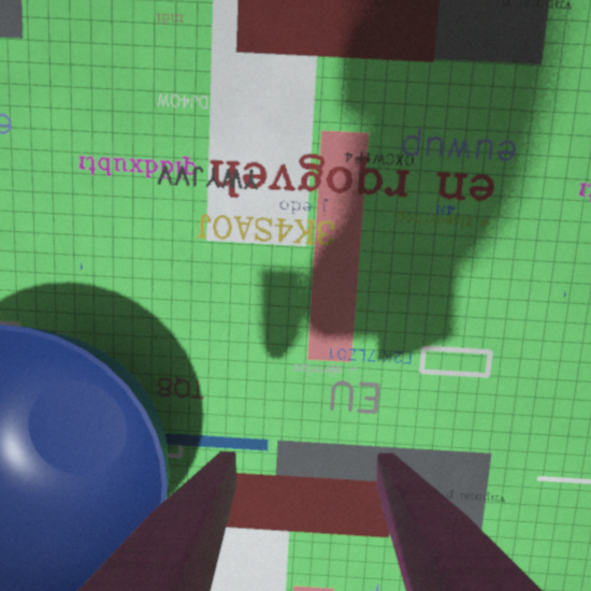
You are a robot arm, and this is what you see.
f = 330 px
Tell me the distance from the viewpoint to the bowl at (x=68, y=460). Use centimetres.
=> 26.0
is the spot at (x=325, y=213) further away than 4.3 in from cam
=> Yes
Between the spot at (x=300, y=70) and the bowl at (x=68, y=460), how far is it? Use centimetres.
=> 34.2
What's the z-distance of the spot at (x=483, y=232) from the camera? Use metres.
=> 0.239
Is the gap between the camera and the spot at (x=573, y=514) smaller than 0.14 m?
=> No
